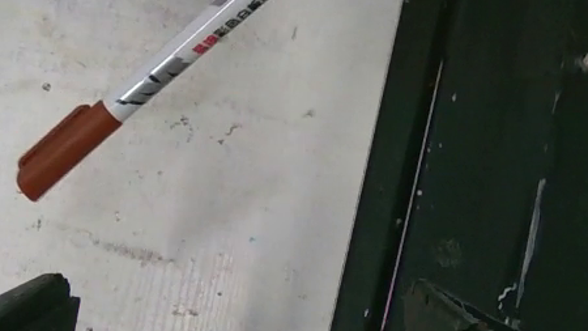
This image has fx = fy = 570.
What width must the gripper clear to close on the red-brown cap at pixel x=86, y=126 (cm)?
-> 1.3 cm
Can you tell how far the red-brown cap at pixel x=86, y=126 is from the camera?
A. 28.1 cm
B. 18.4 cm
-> B. 18.4 cm
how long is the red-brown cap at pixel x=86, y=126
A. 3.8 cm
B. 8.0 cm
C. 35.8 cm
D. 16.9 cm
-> A. 3.8 cm
